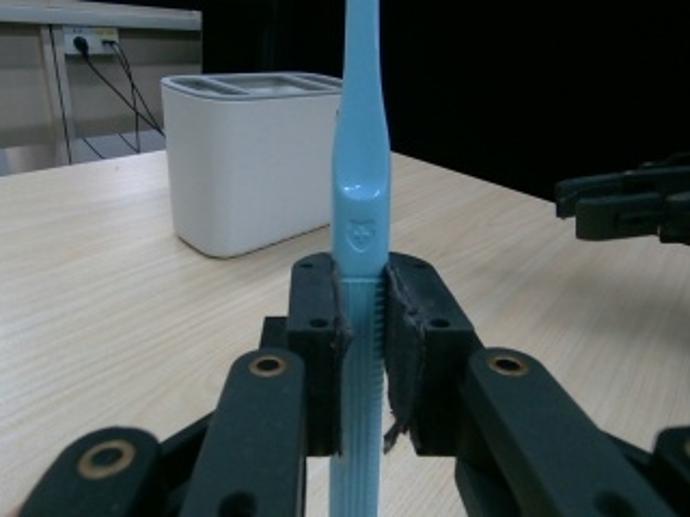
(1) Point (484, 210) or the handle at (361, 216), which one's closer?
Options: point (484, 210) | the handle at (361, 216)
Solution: the handle at (361, 216)
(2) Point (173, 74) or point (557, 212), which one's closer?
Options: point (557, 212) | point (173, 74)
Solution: point (557, 212)
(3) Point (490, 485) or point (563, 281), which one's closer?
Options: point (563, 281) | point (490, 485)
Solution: point (490, 485)
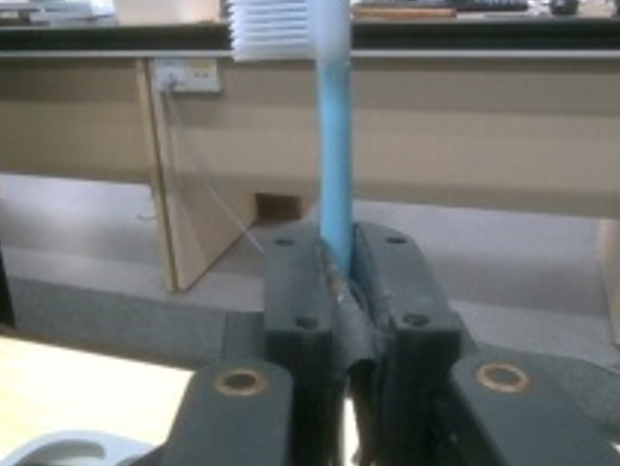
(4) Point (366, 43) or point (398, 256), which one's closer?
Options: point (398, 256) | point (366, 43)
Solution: point (398, 256)
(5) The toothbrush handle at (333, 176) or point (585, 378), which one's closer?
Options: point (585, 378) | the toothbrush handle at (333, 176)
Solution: the toothbrush handle at (333, 176)
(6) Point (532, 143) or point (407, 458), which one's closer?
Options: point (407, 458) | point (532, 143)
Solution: point (407, 458)
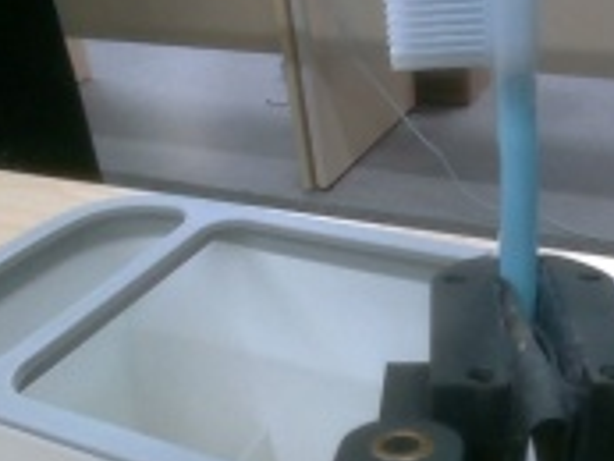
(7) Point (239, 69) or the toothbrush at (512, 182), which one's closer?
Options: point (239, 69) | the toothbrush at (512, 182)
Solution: the toothbrush at (512, 182)
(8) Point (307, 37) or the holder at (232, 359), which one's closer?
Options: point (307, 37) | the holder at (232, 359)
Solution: the holder at (232, 359)
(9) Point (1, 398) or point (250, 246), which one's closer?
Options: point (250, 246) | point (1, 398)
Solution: point (1, 398)
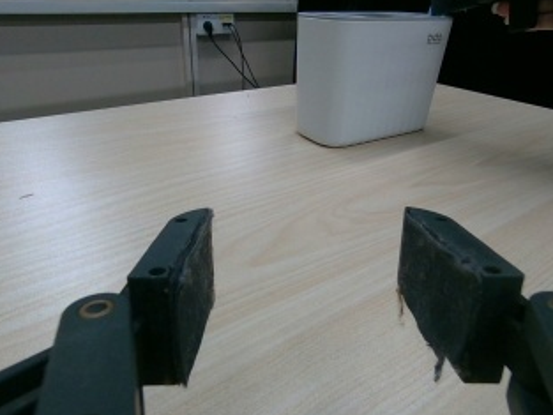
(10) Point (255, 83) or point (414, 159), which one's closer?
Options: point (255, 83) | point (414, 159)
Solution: point (414, 159)
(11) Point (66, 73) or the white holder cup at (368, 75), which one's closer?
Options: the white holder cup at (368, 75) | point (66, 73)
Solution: the white holder cup at (368, 75)
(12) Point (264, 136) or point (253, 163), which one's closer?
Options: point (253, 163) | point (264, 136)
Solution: point (253, 163)
